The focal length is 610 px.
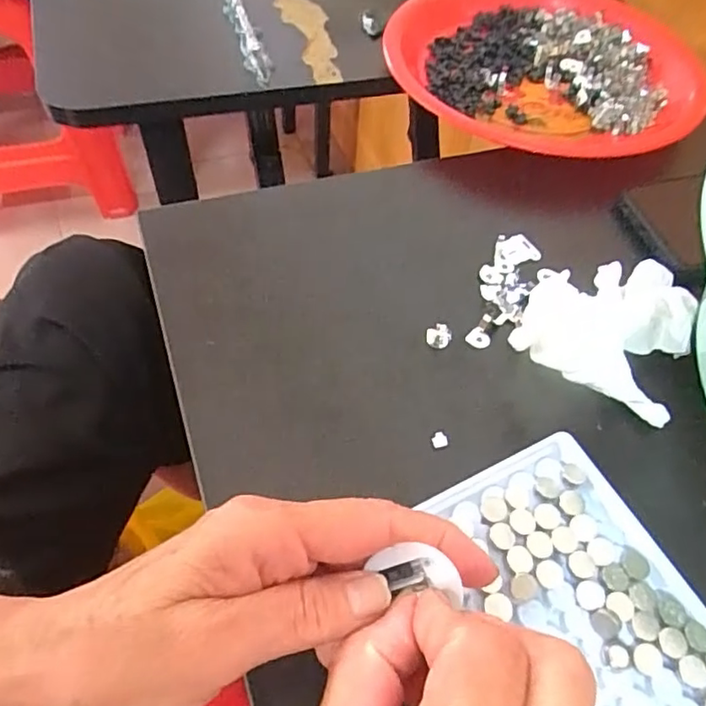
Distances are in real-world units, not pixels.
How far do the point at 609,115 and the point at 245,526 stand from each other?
0.405 metres

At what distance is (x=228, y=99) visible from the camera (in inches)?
17.39

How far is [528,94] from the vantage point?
45.2 cm

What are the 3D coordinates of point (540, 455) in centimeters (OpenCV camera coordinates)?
(8.8, 4.8, 28.1)

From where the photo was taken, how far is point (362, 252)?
1.164ft

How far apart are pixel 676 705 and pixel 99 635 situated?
0.209m

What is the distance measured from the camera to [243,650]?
16.5 cm

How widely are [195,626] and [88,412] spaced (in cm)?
19.3

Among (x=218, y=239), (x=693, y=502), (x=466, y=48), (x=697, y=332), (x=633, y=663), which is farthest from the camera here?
(x=466, y=48)

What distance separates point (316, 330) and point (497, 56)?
0.286 metres

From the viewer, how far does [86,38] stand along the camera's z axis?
556mm

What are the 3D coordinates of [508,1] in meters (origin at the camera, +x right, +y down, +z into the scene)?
(0.126, -0.285, 0.499)

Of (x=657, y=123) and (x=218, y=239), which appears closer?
(x=218, y=239)

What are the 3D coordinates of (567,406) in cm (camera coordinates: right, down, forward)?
(10.6, 2.7, 29.6)

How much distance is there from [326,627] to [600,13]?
1.697ft

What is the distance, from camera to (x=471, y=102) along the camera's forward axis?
0.438 meters

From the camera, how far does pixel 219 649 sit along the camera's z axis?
0.162 m

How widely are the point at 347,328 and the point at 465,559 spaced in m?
0.156

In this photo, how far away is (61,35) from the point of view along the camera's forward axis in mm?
562

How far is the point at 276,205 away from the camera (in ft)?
1.232

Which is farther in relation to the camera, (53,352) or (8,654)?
(53,352)

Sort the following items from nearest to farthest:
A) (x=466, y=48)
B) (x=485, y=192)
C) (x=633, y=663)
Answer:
(x=633, y=663) → (x=485, y=192) → (x=466, y=48)
